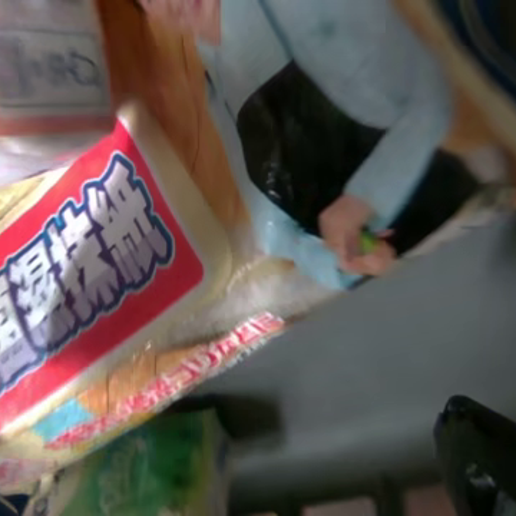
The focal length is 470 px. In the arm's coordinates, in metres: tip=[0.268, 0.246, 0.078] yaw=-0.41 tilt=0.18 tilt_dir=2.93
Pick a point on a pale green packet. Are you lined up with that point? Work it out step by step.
Pale green packet: at (155, 473)
Going straight down, the gripper lands at: (210, 383)
Error right in the image ≈ -0.023 m
Error up in the image ≈ -0.066 m
Image right, in the arm's axes = (cos(yaw), sin(yaw)) = (cos(-0.41), sin(-0.41)) = (0.917, -0.399)
Image up, in the arm's axes = (-sin(yaw), cos(yaw)) = (0.399, 0.917)
Move = error right * image right + error up * image up = -0.023 * (0.917, -0.399) + (-0.066) * (0.399, 0.917) = (-0.047, -0.051) m
Target = tip + move = (0.268, 0.246) + (-0.047, -0.051) = (0.221, 0.195) m
Distance to move = sqrt((-0.047)^2 + (-0.051)^2) = 0.069 m
Lined up (within 0.02 m)? 0.069 >= 0.02, so no
